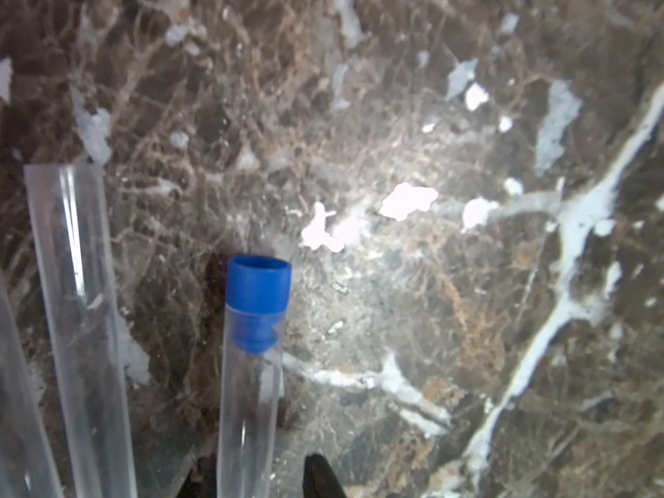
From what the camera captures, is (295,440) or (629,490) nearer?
(295,440)

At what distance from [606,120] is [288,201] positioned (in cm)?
8.7

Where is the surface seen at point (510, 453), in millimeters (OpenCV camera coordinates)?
(55, 62, 129)

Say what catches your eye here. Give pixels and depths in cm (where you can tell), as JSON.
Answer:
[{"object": "brown marble tabletop", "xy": [474, 345], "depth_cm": 11.6}, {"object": "blue stopper", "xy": [259, 288], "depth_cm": 8.4}, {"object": "clear test tube", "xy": [247, 401]}]

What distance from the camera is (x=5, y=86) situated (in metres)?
0.07

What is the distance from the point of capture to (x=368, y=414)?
11.1cm

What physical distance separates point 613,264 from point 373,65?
90 millimetres

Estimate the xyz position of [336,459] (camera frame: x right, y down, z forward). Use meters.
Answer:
(0.000, 0.060, 0.110)

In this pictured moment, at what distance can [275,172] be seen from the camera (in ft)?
0.29

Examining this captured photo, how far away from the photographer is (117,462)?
0.09m

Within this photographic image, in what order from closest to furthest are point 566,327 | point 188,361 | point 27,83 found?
point 27,83, point 188,361, point 566,327

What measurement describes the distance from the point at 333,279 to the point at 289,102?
43mm

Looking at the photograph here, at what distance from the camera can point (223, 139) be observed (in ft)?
0.28

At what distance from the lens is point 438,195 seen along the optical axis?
0.10 metres

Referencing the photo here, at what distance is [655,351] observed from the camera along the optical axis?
5.37 inches

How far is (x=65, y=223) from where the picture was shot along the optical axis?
2.99 inches

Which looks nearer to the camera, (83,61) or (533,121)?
(83,61)

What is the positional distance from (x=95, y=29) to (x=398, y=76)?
70 millimetres
